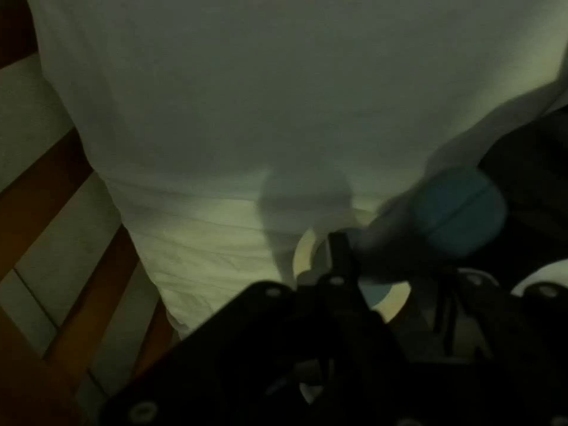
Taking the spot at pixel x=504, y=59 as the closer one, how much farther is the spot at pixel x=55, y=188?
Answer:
around 0.084 meters
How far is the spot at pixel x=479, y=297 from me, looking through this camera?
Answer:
around 0.115 meters
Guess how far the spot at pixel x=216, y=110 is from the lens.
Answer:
around 0.276 meters
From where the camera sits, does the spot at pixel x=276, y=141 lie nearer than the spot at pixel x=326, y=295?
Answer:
no
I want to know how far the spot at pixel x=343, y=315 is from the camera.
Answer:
around 0.102 meters
